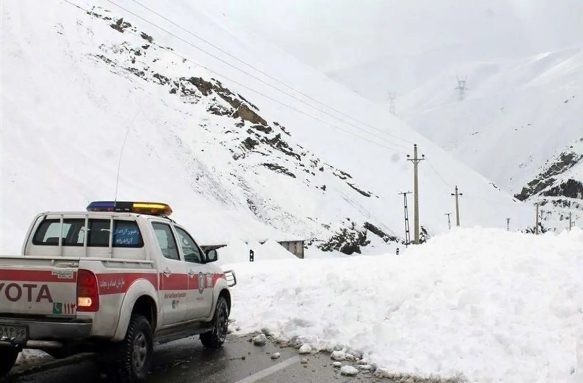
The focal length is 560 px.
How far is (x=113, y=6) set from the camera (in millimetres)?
69250

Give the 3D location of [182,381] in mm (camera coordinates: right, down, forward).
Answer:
(-1301, 2278, 6664)

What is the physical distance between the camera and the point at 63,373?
694 cm

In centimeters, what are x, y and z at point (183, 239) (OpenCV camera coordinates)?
(-161, 72, 830)

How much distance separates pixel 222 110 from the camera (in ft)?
189

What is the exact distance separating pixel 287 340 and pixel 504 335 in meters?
3.27

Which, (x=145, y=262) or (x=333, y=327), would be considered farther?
(x=333, y=327)

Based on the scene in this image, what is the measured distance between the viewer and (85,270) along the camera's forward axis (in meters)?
5.64

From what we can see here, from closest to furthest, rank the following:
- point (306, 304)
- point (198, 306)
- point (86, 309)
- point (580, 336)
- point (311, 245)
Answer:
point (86, 309)
point (580, 336)
point (198, 306)
point (306, 304)
point (311, 245)

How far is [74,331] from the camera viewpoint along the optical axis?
5.60 meters

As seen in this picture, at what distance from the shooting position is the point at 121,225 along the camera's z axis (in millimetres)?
7387

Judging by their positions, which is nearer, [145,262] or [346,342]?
[145,262]

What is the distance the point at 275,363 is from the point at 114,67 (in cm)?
4989

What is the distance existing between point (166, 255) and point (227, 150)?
45.2 m

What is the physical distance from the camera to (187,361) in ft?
25.5

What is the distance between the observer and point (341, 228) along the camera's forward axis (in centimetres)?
5459

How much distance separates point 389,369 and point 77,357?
14.2ft

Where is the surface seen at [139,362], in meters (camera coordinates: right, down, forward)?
(-1.73, 1.95, 6.33)

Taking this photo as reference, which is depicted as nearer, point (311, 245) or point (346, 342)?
point (346, 342)

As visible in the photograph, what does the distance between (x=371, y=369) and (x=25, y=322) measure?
4.27m

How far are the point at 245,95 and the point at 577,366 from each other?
227ft

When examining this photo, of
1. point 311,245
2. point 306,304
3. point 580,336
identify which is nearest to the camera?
point 580,336

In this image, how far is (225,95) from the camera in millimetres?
60875
